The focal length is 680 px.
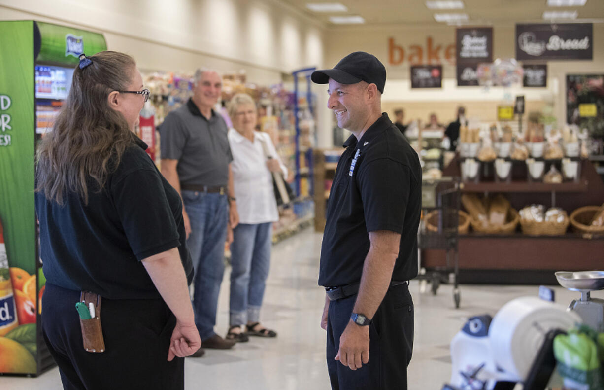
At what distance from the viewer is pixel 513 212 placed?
7.06m

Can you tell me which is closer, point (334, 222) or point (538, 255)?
point (334, 222)

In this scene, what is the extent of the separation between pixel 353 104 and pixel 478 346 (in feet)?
3.24

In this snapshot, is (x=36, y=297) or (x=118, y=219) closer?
(x=118, y=219)

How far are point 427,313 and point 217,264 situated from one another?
2.07 meters

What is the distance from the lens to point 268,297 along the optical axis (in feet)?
21.2

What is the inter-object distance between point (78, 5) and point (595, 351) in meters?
6.41

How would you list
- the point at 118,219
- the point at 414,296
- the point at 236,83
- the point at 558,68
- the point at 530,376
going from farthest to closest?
the point at 558,68, the point at 236,83, the point at 414,296, the point at 118,219, the point at 530,376

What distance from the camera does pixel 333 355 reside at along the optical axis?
89.1 inches

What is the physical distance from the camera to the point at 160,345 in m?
2.01

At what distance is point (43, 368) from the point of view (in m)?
4.29

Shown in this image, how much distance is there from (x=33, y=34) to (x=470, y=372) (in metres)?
3.54

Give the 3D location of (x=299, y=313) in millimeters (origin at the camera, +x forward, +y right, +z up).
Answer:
(5844, -23, -1022)

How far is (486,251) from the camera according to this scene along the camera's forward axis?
684 cm

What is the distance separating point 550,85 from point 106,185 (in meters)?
17.5

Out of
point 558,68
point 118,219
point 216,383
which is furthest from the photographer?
point 558,68

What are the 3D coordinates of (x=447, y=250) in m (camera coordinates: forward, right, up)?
(6.16, 1.33, -0.50)

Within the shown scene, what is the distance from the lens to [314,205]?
37.4ft

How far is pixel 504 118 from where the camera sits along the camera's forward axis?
39.0 ft

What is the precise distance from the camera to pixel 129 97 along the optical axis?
200 cm

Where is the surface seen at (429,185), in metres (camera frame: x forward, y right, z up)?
(6.03, 1.14, 0.09)

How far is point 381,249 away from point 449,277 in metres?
4.98

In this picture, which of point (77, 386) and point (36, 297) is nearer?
point (77, 386)
